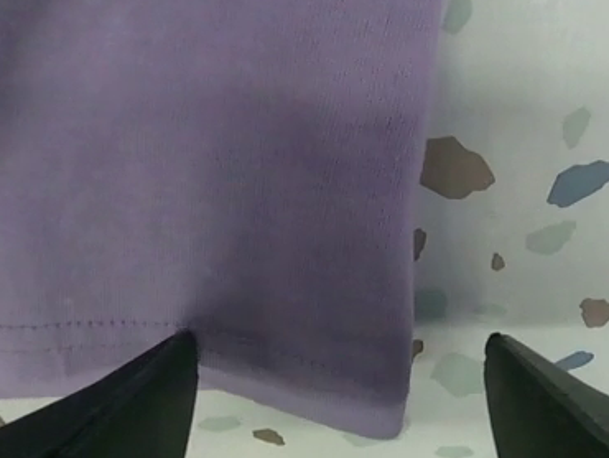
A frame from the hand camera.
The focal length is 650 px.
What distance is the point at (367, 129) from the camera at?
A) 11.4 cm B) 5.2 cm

A

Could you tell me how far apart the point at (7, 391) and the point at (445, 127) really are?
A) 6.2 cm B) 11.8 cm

B

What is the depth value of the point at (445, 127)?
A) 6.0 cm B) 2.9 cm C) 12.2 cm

C

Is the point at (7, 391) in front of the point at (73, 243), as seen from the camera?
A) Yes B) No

B

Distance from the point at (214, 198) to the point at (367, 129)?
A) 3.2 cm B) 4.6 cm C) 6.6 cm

A

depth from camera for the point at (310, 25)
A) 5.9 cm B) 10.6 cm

B

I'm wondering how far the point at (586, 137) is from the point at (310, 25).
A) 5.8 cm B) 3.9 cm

A

